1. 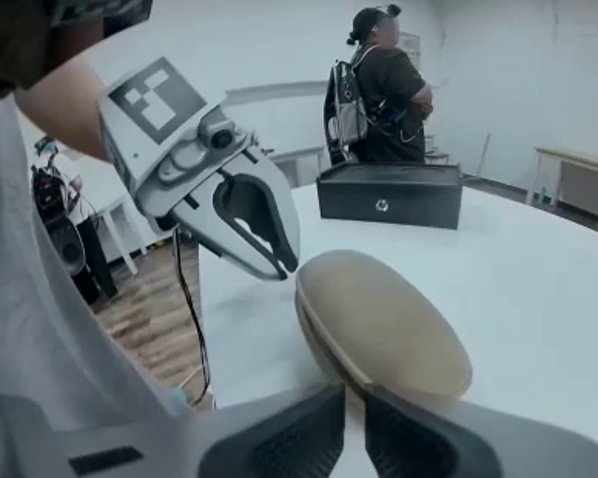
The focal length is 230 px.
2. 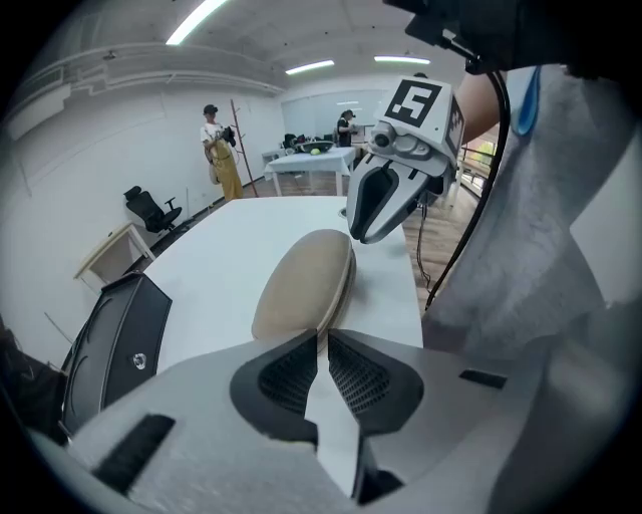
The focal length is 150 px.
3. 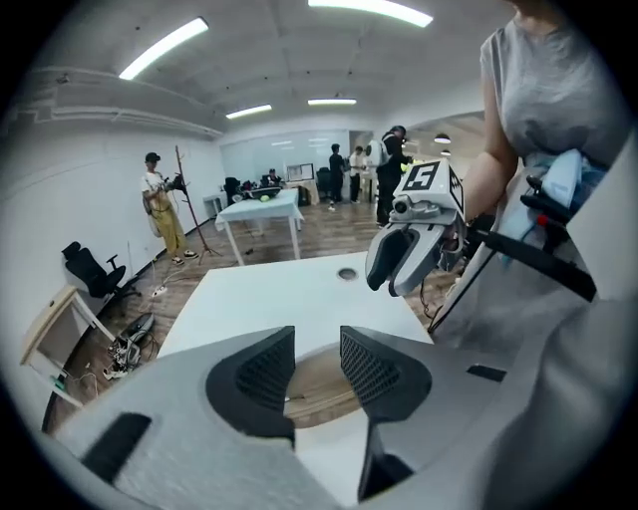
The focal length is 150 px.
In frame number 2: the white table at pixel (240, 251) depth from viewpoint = 0.300m
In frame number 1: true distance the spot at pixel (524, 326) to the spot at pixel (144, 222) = 3.321m
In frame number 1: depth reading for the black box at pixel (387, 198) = 0.359m
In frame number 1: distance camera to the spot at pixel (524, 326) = 0.154m
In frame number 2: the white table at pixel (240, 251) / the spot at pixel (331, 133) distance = 5.616m
